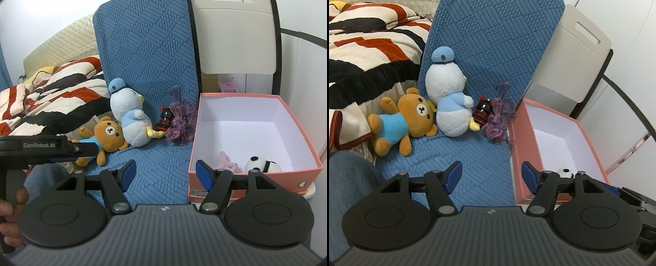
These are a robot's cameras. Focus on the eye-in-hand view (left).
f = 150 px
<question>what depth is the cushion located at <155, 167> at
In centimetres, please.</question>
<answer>Roughly 43.8 centimetres.</answer>
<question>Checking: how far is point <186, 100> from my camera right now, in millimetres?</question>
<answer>Roughly 485 millimetres.</answer>
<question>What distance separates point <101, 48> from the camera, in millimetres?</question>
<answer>Roughly 446 millimetres.</answer>
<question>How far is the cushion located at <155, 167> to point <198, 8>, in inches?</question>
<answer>Roughly 20.0 inches.</answer>
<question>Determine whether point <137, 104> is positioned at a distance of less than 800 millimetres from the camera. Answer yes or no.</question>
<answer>Yes.</answer>
